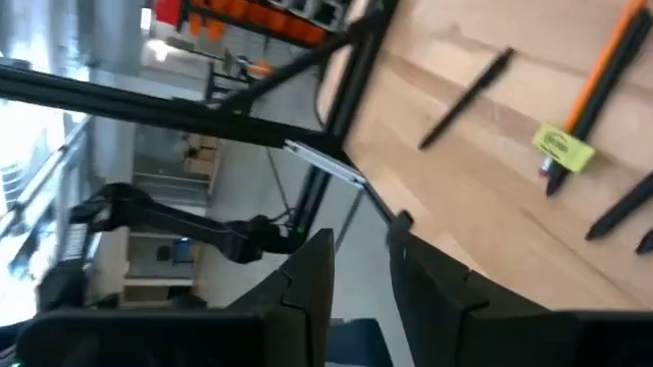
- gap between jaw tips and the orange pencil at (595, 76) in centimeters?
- It's 25.3 centimeters.
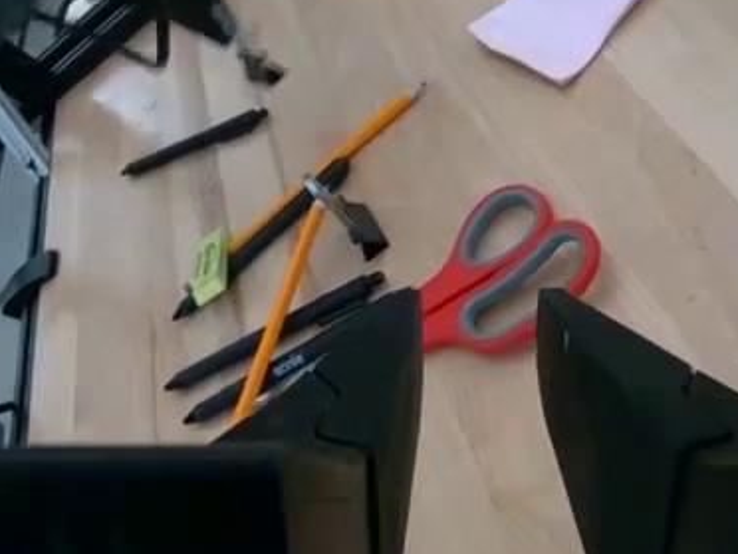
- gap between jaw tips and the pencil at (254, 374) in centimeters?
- It's 23.2 centimeters.
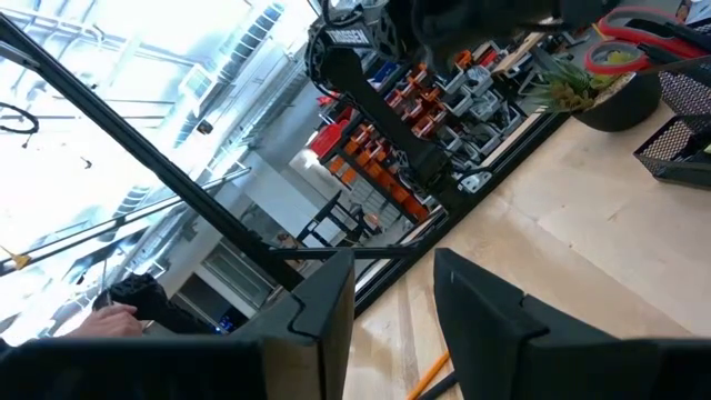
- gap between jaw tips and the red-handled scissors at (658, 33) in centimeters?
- It's 39.6 centimeters.
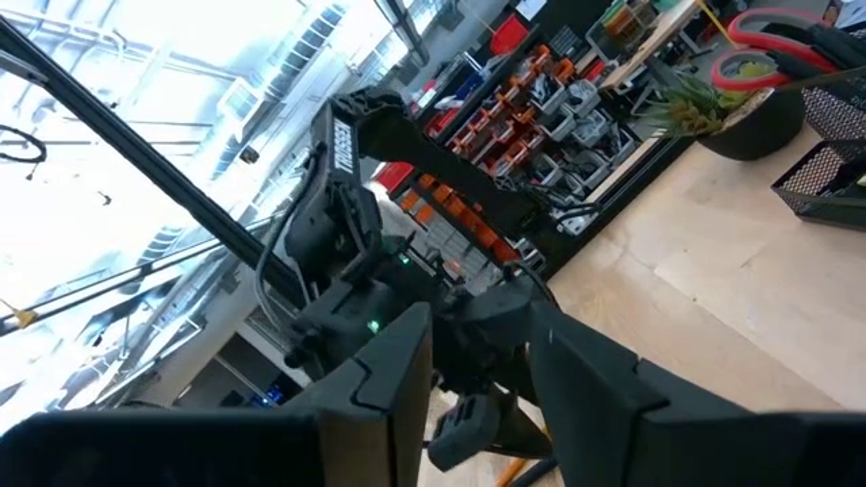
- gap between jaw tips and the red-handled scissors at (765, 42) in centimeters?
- It's 37.9 centimeters.
